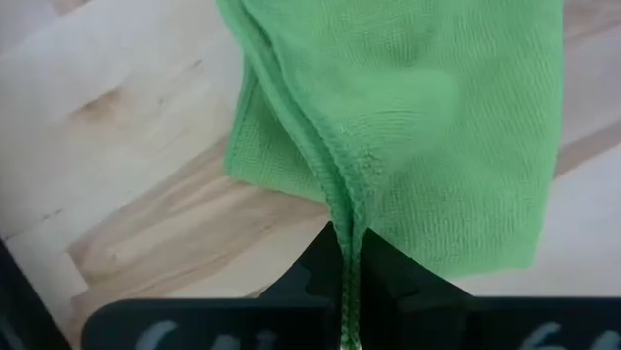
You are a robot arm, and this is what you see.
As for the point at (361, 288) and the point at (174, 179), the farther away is the point at (174, 179).
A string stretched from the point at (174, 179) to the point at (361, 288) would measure 5.2 inches.
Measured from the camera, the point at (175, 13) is 6.5 inches away.
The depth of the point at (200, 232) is 7.1 inches.
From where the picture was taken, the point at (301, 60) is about 5.5 inches away.
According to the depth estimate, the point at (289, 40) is 5.7 inches from the camera.
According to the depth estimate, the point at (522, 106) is 5.8 inches from the camera.
